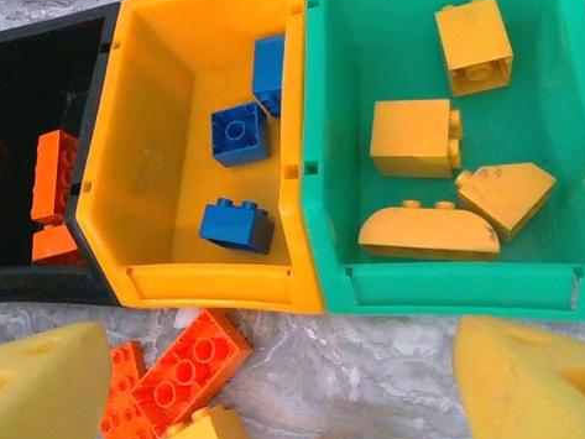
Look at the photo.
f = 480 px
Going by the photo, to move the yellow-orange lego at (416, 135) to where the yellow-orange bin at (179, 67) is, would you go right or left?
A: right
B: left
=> B
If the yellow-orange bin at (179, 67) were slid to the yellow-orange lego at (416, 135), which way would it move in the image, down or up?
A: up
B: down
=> B
